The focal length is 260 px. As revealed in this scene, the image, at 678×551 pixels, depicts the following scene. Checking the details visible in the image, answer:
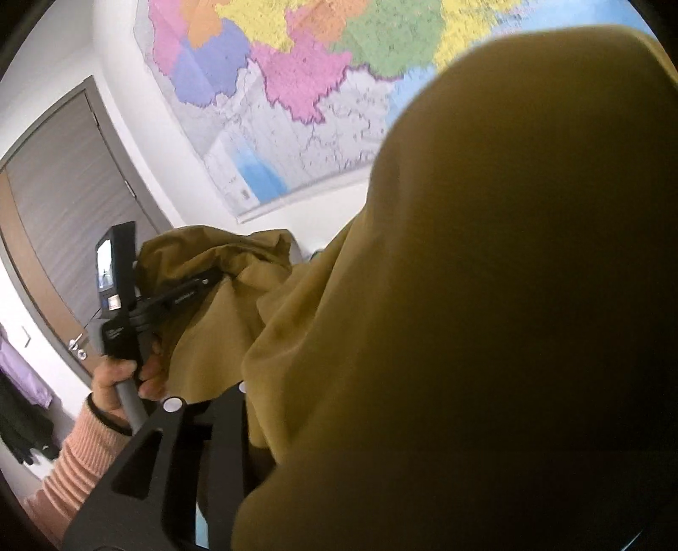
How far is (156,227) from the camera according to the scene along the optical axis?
1.296 meters

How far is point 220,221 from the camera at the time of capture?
853 mm

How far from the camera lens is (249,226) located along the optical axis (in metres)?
0.748
